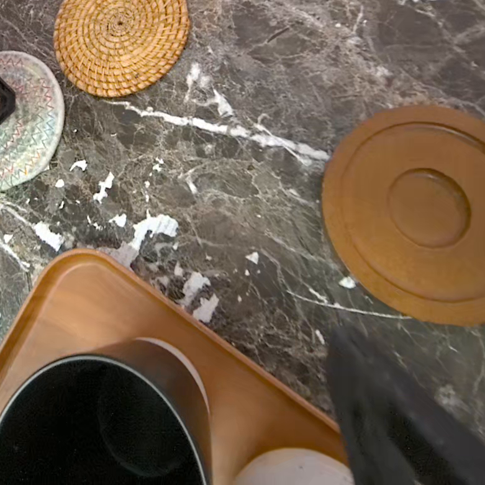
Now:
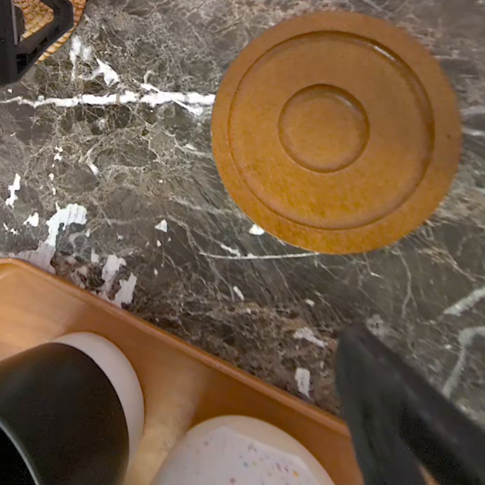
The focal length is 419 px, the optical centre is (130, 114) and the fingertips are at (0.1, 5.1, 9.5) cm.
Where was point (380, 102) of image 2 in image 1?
[484, 199]
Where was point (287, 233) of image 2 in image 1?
[383, 291]
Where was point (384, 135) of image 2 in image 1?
[484, 228]
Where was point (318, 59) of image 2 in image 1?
[433, 148]
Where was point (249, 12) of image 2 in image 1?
[369, 88]
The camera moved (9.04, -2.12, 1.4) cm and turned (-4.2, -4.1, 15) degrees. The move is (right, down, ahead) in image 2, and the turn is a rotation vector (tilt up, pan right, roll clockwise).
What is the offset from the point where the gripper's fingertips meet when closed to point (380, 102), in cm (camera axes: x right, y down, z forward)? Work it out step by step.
Same point in image 1: (484, 199)
Lens distortion: small
With the camera's turn undone = (484, 199) rotated by (4.2, 4.1, -15) degrees = (544, 68)
Disparity in x = 544 - 380 = 164 px
Pixels from centre = 544 - 130 = 414 px
Depth = (focal length × move right - pixels from centre × move ahead) / disparity = (419 × 9.04 - 414 × 1.4) / 164 = (3787.76 - 579.6) / 164 = 3208.16 / 164 = 19.6 cm
Right of the camera = (x - centre x) × depth / focal length = (380 - 130) × 19.6 / 419 = 11.7 cm
Down from the camera = (y - centre y) × depth / focal length = (102 - 114) × 19.6 / 419 = -0.6 cm
Offset = (right, down, depth) - fingertips = (11.7, -0.6, 19.6) - (0.1, 5.1, 9.5) = (11.6, -5.7, 10.1) cm
Between the fingers? no
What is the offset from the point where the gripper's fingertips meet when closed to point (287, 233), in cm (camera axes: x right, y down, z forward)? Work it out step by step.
Same point in image 1: (383, 291)
Lens distortion: small
With the camera's turn undone = (383, 291) rotated by (4.2, 4.1, -15) degrees = (454, 188)
Disparity in x = 454 - 287 = 167 px
Pixels from centre = 454 - 130 = 324 px
Depth = (focal length × move right - pixels from centre × move ahead) / disparity = (419 × 9.04 - 324 × 1.4) / 167 = (3787.76 - 453.6) / 167 = 3334.16 / 167 = 20.0 cm
Right of the camera ≈ 7.5 cm
Down from the camera ≈ 5.3 cm
Offset = (right, down, depth) - fingertips = (7.5, 5.3, 20.0) - (0.1, 5.1, 9.5) = (7.4, 0.2, 10.5) cm
Between the fingers? no
